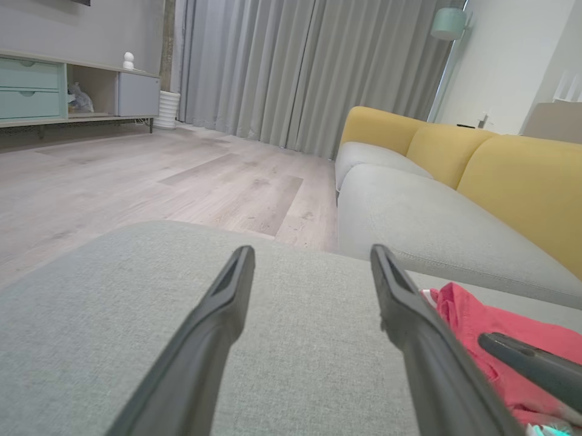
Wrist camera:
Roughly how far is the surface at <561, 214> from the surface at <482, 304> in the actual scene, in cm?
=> Approximately 86.8 cm.
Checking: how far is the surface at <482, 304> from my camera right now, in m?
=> Roughly 0.254 m from the viewpoint.
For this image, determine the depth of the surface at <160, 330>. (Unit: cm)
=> It's roughly 24.5 cm from the lens.
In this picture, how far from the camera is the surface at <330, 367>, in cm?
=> Depth: 23.4 cm.
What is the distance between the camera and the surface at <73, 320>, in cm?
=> Estimated at 24.4 cm.
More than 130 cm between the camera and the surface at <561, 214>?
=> No.
